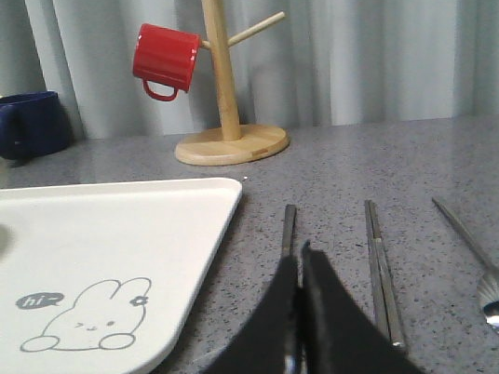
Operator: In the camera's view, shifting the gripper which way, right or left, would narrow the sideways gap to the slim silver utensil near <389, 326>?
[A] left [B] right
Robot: [B] right
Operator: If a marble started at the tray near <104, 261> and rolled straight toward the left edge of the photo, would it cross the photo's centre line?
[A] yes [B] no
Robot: [B] no
